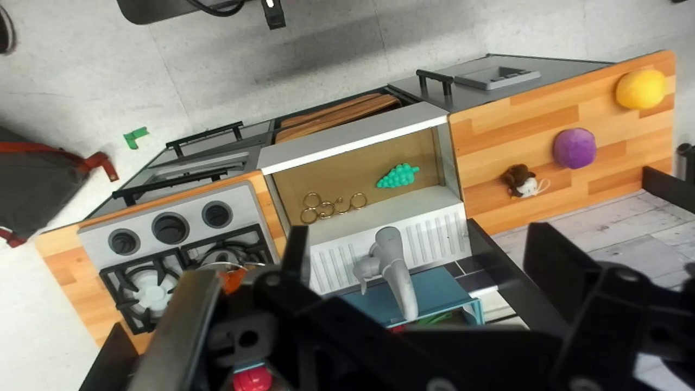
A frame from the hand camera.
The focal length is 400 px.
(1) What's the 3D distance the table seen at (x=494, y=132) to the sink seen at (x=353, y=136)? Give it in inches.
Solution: I get 9.8 inches.
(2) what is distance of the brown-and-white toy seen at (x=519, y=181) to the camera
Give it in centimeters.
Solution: Approximately 66.6 centimeters.
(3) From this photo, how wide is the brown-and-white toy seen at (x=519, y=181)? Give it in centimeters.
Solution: It measures about 5.1 centimeters.
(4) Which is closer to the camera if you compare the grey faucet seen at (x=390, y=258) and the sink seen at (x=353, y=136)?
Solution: It looks like the grey faucet is nearer.
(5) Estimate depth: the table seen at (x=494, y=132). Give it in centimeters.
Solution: About 67.5 centimeters from the camera.
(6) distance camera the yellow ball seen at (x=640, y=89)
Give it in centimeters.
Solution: Estimated at 66.0 centimeters.
